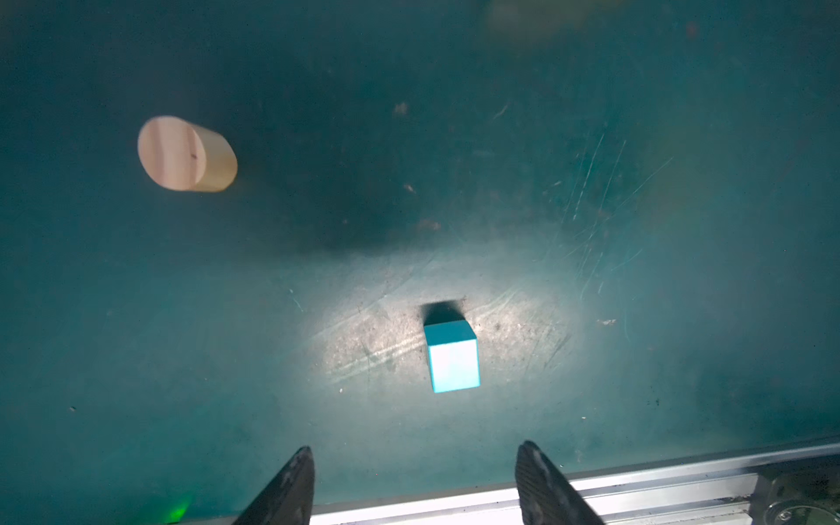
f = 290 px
### To widen the gap between the tan cylinder at pixel <188, 159> and the teal cube at pixel <450, 337> by moving only the tan cylinder at pixel <188, 159>, should it be shoved left or right in the image?
left

### If the tan cylinder at pixel <188, 159> were pushed sideways toward the image's middle, would it go right or left?
right

